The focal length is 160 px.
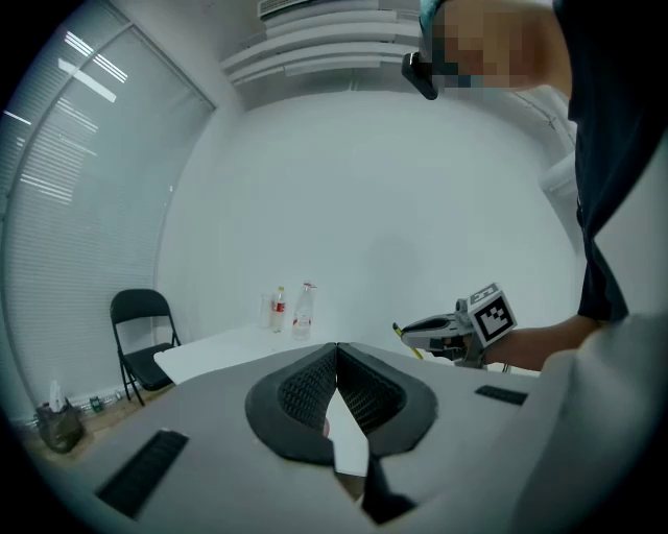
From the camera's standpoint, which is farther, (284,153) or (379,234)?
(284,153)

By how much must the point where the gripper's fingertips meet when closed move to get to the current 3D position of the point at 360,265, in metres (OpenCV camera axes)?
(0.118, -0.057, 0.687)

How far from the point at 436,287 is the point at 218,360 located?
3.257ft

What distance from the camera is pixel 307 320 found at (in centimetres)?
76.3

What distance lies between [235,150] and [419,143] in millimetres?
1495

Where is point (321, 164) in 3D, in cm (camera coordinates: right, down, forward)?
(-8.8, -65.1, 90.0)

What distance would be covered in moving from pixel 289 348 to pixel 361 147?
3.997 ft

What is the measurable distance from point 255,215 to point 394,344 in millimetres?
1133

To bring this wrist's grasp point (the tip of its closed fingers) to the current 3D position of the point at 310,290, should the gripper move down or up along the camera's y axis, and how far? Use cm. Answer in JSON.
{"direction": "down", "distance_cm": 7.3}

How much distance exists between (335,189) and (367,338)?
84.5cm

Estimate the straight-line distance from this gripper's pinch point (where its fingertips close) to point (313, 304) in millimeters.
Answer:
747

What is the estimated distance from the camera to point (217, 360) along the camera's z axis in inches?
16.93

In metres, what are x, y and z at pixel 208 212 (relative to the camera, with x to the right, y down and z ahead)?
(-1.051, -0.446, 1.054)

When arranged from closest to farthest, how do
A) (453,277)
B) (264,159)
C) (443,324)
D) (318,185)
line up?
(443,324) → (453,277) → (318,185) → (264,159)

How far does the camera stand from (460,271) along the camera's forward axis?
69.5 centimetres

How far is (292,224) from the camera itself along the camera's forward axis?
0.89 m

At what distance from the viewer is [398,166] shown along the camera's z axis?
2.651 ft

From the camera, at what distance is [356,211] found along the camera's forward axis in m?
0.83

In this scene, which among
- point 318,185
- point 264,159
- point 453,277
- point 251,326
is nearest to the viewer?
point 453,277

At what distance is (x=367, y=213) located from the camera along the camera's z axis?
81.5 cm

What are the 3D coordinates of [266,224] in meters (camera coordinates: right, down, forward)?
(-0.433, -0.260, 0.924)

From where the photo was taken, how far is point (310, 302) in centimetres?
81.2

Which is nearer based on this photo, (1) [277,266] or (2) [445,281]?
(2) [445,281]

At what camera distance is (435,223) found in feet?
2.43

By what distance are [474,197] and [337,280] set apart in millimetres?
940

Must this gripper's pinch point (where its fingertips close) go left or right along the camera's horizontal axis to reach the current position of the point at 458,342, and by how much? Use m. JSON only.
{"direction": "right", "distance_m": 0.206}
